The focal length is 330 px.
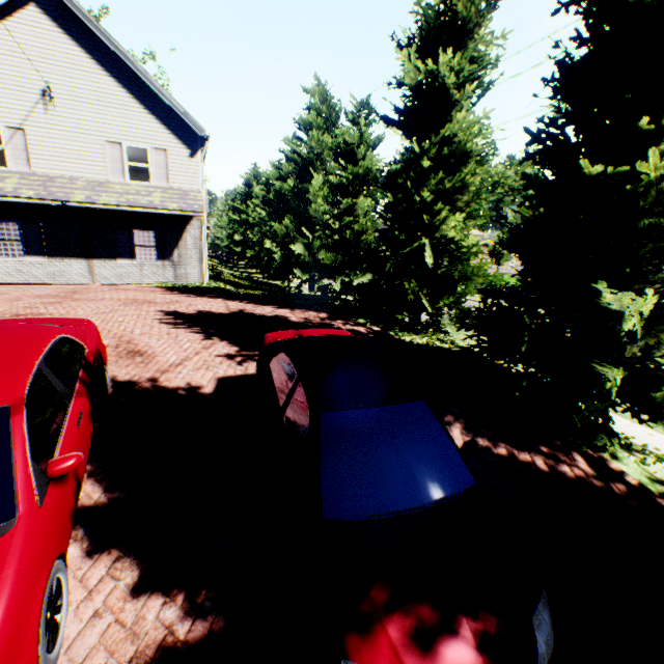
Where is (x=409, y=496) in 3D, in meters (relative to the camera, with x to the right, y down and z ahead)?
(0.69, 1.48, 2.98)

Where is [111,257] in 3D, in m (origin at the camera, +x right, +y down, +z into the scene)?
(-10.12, -3.40, 15.23)

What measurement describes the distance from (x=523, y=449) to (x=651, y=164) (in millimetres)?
4434

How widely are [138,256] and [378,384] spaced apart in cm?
1982

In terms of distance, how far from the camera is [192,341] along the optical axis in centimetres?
755

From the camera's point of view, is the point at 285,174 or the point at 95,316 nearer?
the point at 95,316

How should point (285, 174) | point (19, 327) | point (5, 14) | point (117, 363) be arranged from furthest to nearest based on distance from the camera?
1. point (285, 174)
2. point (5, 14)
3. point (117, 363)
4. point (19, 327)

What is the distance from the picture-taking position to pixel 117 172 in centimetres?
1448

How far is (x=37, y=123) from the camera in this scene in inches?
517

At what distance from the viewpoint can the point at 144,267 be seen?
15828mm

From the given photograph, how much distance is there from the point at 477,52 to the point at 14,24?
1641 cm

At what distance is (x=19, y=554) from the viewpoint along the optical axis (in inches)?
89.7

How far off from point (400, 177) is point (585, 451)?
26.2ft

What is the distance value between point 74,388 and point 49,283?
14.9 metres

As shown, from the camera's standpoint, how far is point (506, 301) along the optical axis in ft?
20.2

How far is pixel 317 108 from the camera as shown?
59.4 feet

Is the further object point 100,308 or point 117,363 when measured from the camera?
point 100,308

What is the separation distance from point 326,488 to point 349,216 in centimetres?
1438

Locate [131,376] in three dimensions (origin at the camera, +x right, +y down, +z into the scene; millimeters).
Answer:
(-3571, 784, 5906)

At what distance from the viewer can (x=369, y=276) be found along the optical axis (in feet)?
35.3

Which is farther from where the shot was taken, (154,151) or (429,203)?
(154,151)

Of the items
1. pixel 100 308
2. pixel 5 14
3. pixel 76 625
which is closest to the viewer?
pixel 76 625

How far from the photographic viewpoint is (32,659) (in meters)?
2.13
